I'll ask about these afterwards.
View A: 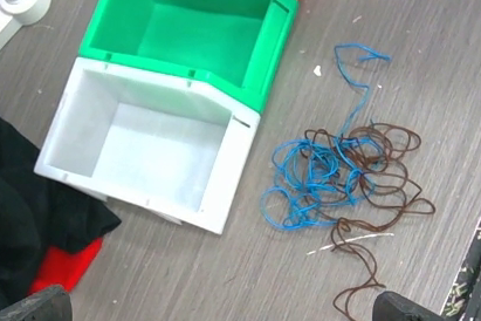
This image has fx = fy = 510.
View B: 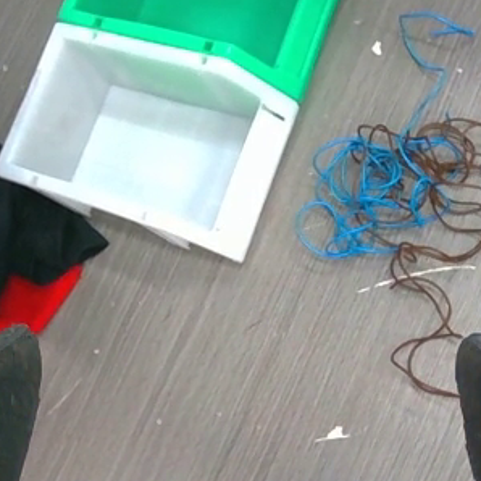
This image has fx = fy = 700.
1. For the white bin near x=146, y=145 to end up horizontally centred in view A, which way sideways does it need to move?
Right.
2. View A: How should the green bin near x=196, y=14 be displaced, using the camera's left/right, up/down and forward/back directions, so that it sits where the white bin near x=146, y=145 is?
2.0 inches to the left; 5.7 inches down; 0.4 inches back.
